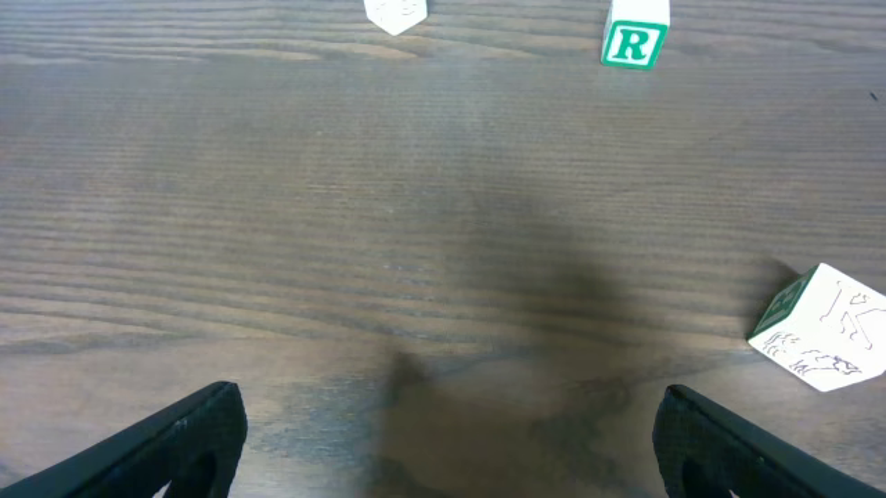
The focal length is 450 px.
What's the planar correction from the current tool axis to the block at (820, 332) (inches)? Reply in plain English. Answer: You'd move 5.1 inches to the right and 0.9 inches down.
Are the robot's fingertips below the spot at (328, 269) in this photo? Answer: Yes.
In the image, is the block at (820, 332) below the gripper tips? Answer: No.
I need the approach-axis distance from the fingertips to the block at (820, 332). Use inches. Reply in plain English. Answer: About 2.2 inches.
